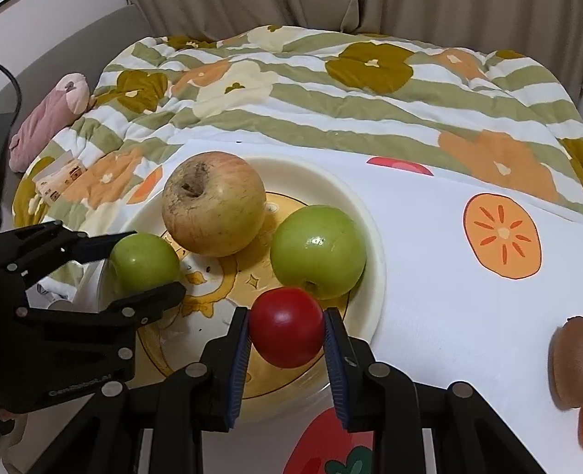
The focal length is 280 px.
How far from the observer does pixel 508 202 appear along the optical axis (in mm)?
197

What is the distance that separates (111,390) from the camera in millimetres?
60

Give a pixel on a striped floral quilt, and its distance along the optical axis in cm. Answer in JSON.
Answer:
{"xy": [375, 86], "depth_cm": 62.7}

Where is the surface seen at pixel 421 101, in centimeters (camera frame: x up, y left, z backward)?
(32.3, -31.1, -56.6)

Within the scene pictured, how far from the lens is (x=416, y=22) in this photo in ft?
2.556

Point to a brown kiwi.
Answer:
[577, 360]

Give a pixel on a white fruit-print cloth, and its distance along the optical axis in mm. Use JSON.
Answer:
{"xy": [467, 279], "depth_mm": 168}

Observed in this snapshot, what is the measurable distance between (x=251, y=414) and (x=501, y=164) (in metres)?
0.590

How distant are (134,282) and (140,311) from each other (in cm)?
3.3

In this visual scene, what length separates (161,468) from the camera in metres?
0.039

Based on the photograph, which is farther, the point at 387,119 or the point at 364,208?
the point at 387,119

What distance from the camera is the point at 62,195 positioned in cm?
55.0

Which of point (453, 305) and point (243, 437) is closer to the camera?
point (243, 437)

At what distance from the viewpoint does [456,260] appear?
178mm

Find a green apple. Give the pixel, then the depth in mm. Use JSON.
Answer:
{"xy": [318, 250], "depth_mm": 143}

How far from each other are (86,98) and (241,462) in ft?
3.402

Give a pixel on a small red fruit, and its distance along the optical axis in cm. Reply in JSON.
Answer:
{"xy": [285, 327], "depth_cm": 9.9}

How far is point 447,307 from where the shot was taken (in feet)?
0.529

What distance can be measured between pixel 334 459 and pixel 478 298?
0.457ft

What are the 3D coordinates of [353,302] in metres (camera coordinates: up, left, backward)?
(-0.038, -0.036, -0.157)

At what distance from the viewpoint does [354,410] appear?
65 mm

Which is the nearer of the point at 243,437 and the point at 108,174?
the point at 243,437

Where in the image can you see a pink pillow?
(48, 119)
